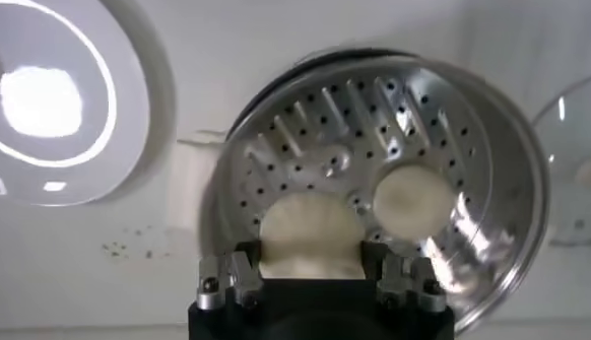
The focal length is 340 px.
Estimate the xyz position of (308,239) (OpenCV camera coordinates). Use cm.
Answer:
(0.9, 4.7, 23.0)

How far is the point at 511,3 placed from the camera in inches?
16.63

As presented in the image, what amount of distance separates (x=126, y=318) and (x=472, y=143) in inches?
23.87

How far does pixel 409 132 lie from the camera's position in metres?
0.326

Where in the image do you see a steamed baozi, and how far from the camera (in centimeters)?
(309, 234), 23.1 centimeters

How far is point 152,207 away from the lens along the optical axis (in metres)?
0.510

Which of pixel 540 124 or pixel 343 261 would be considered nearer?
pixel 343 261

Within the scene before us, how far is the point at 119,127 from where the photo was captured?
17.74 inches

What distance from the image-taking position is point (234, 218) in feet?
1.156

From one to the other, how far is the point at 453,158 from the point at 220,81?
0.298 m

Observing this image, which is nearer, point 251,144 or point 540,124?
point 251,144

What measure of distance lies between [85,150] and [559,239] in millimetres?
749

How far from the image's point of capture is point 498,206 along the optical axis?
0.339 m

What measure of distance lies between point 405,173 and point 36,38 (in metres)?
0.463

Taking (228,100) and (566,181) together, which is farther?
(566,181)

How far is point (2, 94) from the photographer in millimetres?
434

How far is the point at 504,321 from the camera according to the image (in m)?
0.607

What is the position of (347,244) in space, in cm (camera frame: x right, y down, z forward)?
(3.6, 5.1, 23.1)
